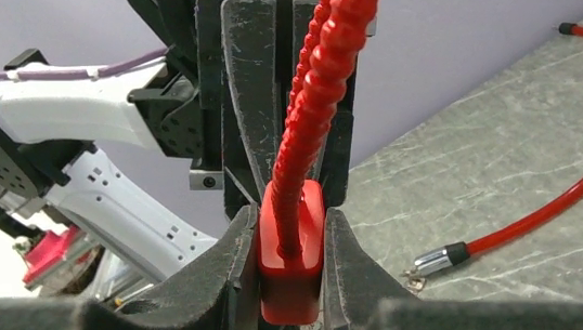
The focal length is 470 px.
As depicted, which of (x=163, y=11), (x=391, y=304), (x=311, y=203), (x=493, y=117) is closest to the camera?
(x=391, y=304)

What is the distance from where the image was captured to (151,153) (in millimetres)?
825

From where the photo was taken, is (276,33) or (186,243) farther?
(186,243)

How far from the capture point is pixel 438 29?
74.5 centimetres

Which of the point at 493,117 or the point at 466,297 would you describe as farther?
the point at 493,117

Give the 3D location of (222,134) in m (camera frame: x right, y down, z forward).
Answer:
(-0.031, -0.014, 0.214)

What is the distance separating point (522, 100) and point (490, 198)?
19.2 cm

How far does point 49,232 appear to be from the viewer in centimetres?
145.2

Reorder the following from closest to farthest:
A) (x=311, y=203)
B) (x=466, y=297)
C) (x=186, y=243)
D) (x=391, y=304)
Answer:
(x=391, y=304) < (x=311, y=203) < (x=466, y=297) < (x=186, y=243)

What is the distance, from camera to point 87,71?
39.8 cm

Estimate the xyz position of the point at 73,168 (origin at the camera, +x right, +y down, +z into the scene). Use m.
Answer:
(-0.224, 0.003, 0.492)

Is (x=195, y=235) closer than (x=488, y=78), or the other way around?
(x=195, y=235)

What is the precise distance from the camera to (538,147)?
0.586 metres

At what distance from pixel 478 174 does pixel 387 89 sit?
235 mm

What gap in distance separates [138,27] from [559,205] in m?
0.650

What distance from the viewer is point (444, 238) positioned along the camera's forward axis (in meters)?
0.576

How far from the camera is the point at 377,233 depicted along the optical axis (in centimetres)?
66.5

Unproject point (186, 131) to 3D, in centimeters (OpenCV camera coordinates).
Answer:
(-7.1, -2.3, 32.6)

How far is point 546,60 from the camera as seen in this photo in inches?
27.86

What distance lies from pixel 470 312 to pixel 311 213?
0.099 m

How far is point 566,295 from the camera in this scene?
43.1 centimetres

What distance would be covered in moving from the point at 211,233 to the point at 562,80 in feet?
2.149

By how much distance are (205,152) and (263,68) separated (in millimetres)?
63
